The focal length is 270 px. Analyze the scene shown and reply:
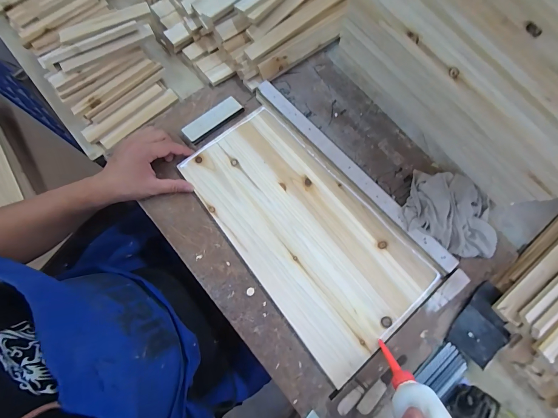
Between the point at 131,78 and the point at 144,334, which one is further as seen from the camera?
the point at 131,78

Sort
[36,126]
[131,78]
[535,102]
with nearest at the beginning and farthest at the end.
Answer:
1. [535,102]
2. [131,78]
3. [36,126]

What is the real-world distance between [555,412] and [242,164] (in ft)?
1.999

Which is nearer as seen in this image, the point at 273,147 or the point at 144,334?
the point at 144,334

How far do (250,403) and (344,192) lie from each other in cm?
98.1

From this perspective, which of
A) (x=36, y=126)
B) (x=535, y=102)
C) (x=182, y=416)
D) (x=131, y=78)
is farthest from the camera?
(x=36, y=126)

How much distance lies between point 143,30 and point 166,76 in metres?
0.080

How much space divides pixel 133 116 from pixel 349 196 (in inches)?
16.23

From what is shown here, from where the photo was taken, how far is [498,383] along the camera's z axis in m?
0.426

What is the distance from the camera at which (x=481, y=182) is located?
47.6cm

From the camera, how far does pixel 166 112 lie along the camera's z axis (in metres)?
0.503

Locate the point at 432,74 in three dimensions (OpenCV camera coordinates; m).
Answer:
(0.240, -0.211, 0.429)

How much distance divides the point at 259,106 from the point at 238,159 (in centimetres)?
11.6

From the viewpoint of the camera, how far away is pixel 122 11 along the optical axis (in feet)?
1.561

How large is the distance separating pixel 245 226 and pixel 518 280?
436mm

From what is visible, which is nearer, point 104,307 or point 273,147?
point 104,307

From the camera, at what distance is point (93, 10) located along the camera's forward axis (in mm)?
509

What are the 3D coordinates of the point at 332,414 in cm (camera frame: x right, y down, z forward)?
(7.6, 29.6, 39.4)

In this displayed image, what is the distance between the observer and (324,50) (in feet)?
1.818

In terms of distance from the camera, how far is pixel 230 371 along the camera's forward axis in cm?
47.8

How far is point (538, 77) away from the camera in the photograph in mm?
312

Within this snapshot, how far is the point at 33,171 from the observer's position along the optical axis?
81.9 cm

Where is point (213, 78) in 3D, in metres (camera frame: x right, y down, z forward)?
(-0.125, -0.248, 0.519)
